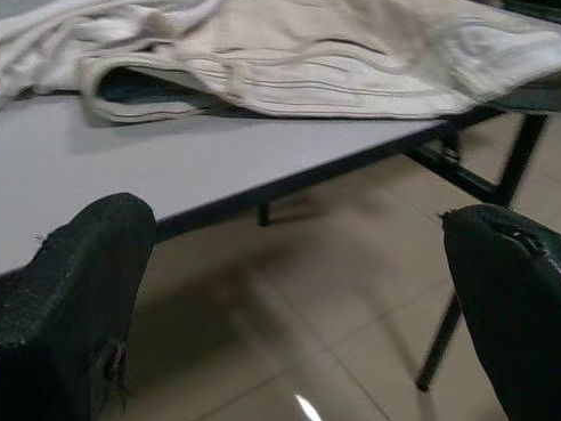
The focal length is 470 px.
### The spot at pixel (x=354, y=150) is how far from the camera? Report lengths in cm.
It's 29.9 cm away.

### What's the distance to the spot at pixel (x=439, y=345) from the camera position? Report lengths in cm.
I'd say 88.6 cm.

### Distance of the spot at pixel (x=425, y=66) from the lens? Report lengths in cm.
I'd estimate 39.3 cm.

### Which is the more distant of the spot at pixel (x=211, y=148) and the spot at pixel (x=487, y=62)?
The more distant is the spot at pixel (x=487, y=62).

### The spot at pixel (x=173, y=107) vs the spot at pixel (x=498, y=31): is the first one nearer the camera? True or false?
True

